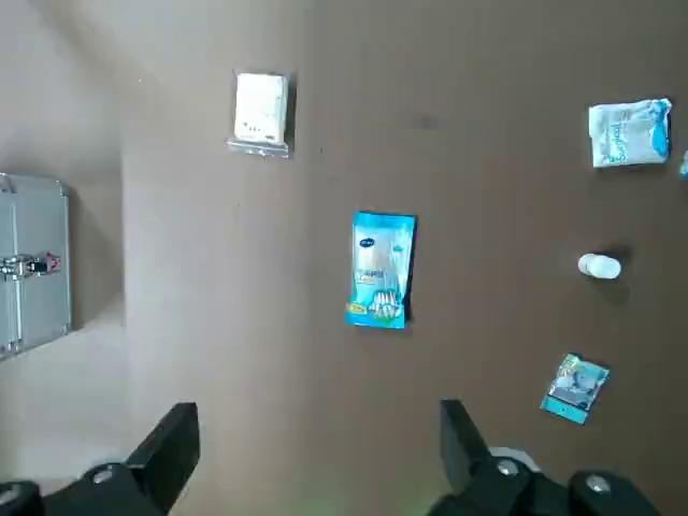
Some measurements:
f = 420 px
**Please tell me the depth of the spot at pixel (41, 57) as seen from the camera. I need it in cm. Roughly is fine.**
Approx. 64 cm

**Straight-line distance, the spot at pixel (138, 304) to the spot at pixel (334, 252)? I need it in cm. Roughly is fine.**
Approx. 33 cm

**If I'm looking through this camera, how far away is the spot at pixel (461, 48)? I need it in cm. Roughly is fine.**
Approx. 61 cm

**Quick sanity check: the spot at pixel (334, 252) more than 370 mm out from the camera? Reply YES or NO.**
YES

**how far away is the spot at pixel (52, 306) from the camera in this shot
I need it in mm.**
Approx. 626 mm

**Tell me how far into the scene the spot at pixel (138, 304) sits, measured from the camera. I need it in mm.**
Approx. 675 mm

